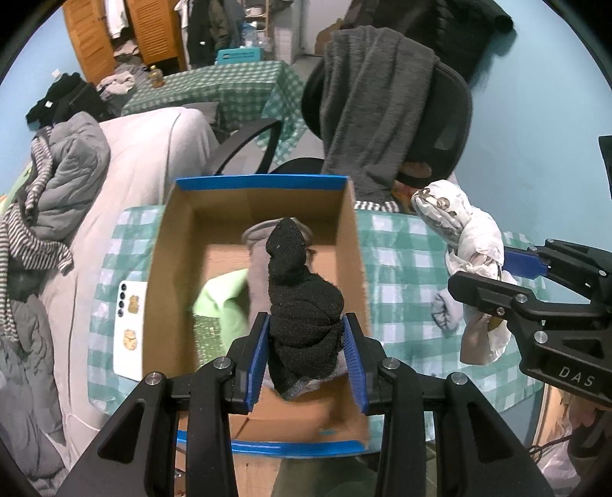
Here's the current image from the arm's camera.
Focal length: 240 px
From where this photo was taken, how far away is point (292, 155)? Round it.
About 133 cm.

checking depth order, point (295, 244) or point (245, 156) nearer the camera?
Point (295, 244) sits closer.

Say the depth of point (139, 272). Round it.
Around 32 cm.

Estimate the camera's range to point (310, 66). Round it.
The depth is 186 cm.

